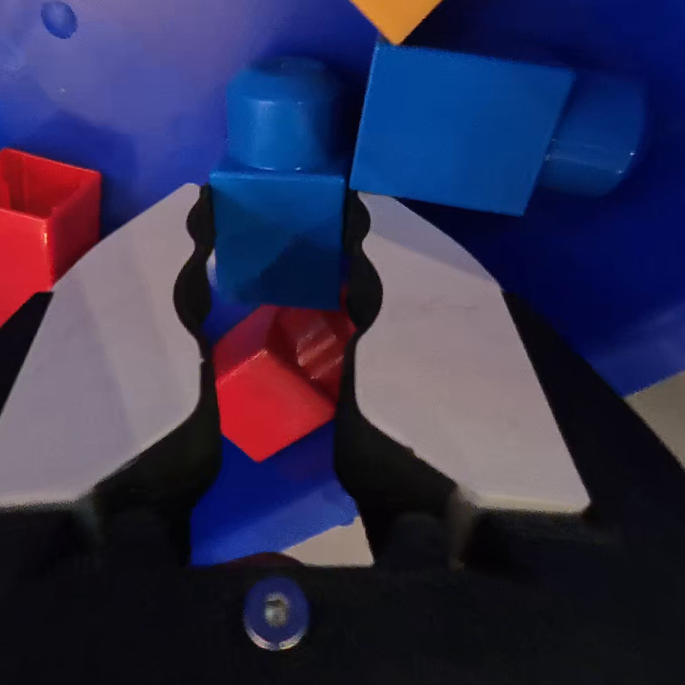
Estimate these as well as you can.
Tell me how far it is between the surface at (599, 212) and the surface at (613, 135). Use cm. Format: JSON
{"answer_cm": 3.4}
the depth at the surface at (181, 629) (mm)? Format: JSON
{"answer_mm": 52}
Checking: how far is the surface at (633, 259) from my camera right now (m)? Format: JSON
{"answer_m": 0.125}
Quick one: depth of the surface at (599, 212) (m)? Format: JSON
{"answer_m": 0.136}
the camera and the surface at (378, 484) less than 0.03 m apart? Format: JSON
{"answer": false}
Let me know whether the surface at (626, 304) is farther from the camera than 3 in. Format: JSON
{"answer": true}
